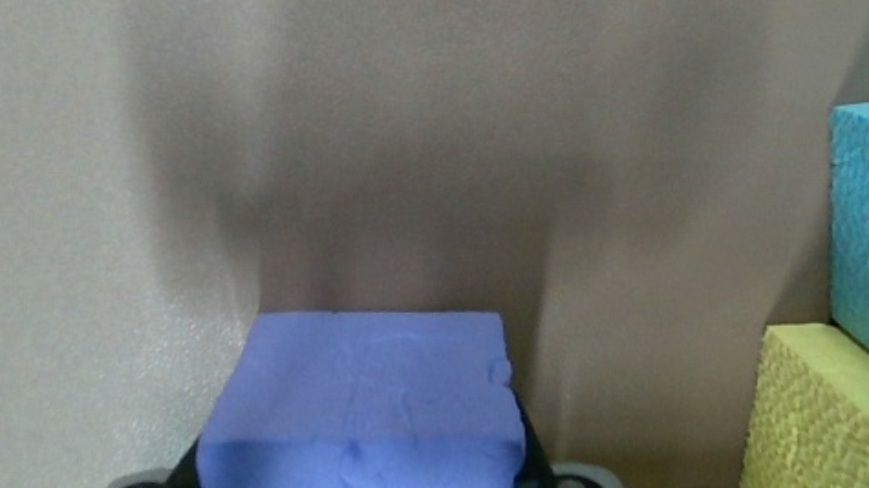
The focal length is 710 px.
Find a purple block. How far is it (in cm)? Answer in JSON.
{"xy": [361, 457], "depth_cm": 11.4}
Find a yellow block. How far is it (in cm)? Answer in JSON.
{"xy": [860, 470], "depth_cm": 15.0}
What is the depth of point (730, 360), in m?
0.189
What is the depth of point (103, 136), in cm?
15.7
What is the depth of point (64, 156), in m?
0.157
